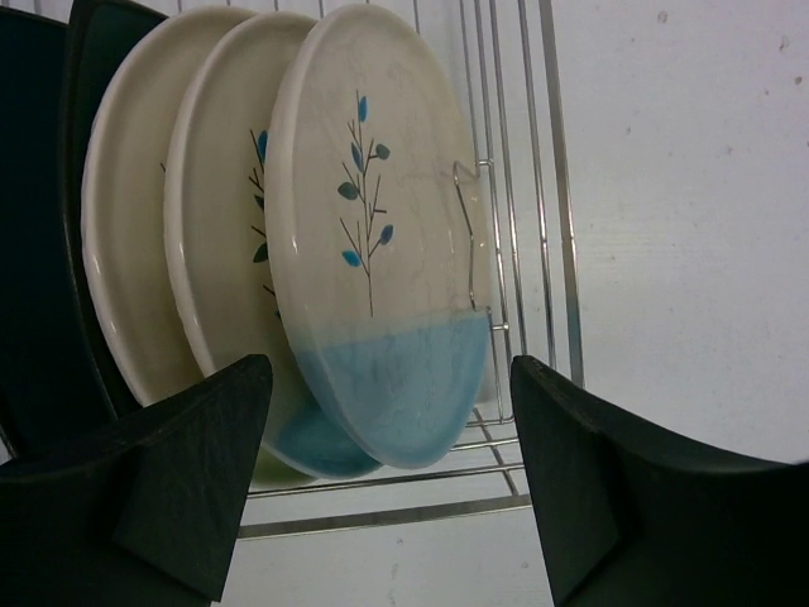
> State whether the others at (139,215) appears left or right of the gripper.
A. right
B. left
B
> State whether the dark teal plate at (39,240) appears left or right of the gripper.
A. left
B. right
A
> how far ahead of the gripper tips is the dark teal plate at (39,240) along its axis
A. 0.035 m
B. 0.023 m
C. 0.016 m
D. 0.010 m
A
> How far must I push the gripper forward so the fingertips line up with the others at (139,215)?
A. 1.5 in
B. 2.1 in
A
